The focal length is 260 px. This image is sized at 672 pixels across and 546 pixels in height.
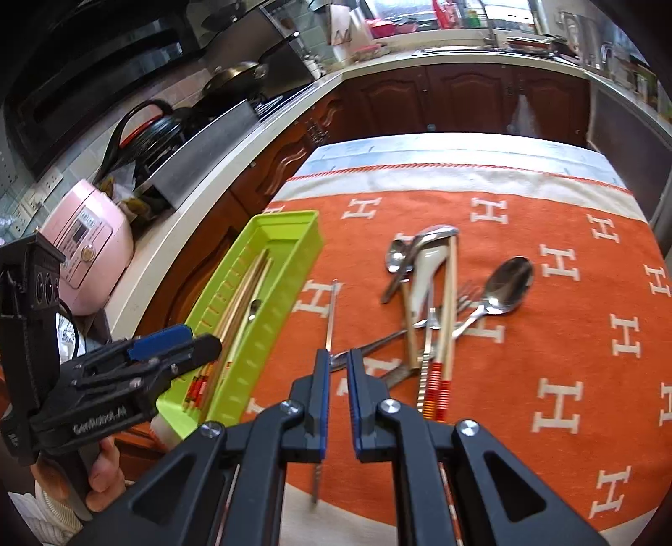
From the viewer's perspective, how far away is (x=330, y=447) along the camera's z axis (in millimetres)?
190

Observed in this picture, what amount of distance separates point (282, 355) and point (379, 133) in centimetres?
113.0

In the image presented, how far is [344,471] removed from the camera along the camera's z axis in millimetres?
173

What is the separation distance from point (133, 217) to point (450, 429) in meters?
0.62

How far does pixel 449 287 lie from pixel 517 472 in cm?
19.2

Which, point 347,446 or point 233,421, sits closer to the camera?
point 347,446

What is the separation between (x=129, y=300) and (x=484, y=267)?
0.47m

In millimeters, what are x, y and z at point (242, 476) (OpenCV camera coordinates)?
(-24, 46, 48)

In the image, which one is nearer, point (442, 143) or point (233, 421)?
point (233, 421)

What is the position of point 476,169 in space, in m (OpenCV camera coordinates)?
(0.209, -0.180, 0.313)

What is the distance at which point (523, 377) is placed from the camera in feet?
0.53

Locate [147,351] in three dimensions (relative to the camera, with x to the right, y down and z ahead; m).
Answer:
(-0.150, 0.049, 0.158)

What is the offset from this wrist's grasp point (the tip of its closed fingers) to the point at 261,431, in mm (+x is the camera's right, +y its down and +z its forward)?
(-23, 6, -63)

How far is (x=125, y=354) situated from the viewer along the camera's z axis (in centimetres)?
14.6

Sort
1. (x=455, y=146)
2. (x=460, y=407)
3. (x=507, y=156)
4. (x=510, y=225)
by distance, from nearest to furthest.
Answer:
1. (x=460, y=407)
2. (x=510, y=225)
3. (x=507, y=156)
4. (x=455, y=146)

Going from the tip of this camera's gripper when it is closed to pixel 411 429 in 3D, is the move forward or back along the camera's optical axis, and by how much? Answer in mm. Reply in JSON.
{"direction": "back", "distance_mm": 62}

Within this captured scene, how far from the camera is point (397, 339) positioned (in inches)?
8.89

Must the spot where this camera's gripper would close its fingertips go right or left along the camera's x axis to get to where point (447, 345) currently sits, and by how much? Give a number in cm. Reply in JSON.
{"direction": "right", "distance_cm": 8.9}

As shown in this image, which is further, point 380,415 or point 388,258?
point 388,258

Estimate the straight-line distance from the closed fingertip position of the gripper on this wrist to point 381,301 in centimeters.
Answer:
13.4

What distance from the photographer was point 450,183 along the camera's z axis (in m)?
0.32

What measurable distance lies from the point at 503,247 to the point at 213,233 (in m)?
0.48

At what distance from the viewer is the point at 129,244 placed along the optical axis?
38.0cm

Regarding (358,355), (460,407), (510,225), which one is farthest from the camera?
(510,225)

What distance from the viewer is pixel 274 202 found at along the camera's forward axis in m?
0.45

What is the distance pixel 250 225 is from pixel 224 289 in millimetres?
100

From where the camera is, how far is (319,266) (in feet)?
1.03
